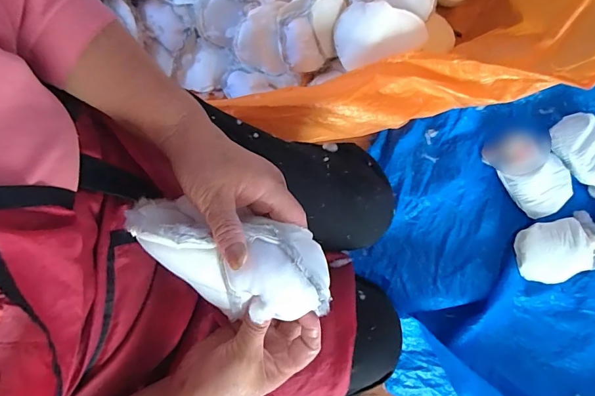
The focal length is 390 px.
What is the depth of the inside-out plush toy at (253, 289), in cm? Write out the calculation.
Opposite edges: (126, 229), (330, 279)
Real span ≈ 16.6 cm
Apparent span = √((330 - 126)² + (279 - 229)²) = 210 px
Distance from the camera = focal length · real span / apparent span = 390 · 16.6 / 210 = 30.8 cm
